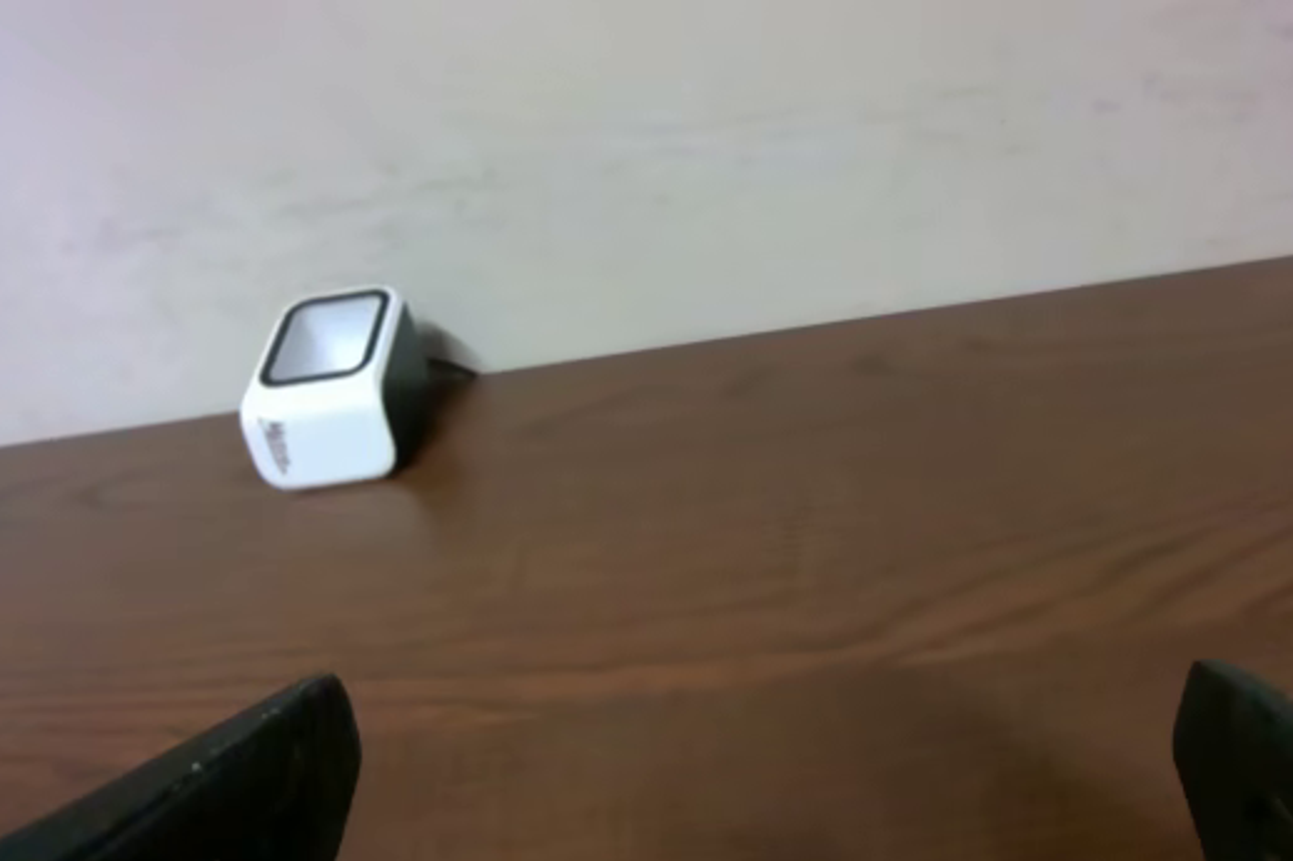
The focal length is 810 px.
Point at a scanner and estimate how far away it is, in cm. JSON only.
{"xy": [333, 393], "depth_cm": 47.9}
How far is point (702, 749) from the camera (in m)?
0.30
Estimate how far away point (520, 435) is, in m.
0.54
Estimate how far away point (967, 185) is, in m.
0.56
